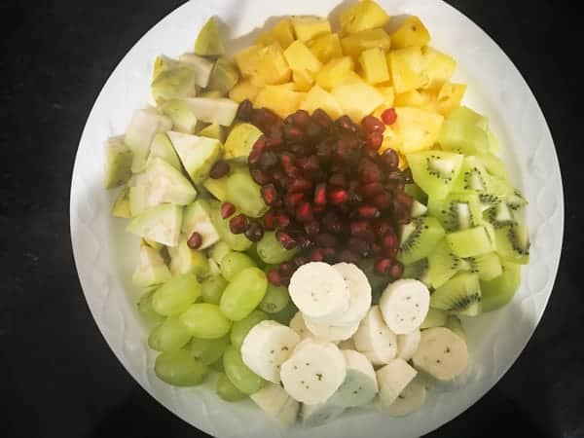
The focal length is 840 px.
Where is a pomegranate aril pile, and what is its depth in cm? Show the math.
Pixel: (327, 190)
Edge pixels: (241, 102), (401, 273)
Apparent size = √((401 - 241)² + (273 - 102)²) = 234 px
Physical size ≈ 11.3 cm
Depth = focal length · physical size / apparent size = 840 · 11.3 / 234 = 40.6 cm
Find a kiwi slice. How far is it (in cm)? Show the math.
Pixel: (435, 170)
Edge pixels: (410, 166), (457, 174)
Apparent size = √((457 - 410)² + (174 - 166)²) = 48 px
Physical size ≈ 2.3 cm
Depth = focal length · physical size / apparent size = 840 · 2.3 / 48 = 40.2 cm
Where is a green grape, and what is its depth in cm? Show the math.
Pixel: (243, 293)
Edge pixels: (227, 316), (261, 270)
Apparent size = √((261 - 227)² + (316 - 270)²) = 57 px
Physical size ≈ 2.7 cm
Depth = focal length · physical size / apparent size = 840 · 2.7 / 57 = 39.8 cm
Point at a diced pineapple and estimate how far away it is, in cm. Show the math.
Pixel: (357, 99)
Edge pixels: (333, 95), (383, 102)
Apparent size = √((383 - 333)² + (102 - 95)²) = 50 px
Physical size ≈ 2.5 cm
Depth = focal length · physical size / apparent size = 840 · 2.5 / 50 = 42.0 cm
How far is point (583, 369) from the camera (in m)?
0.456
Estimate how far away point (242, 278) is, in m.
0.395
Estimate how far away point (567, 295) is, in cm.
46.2
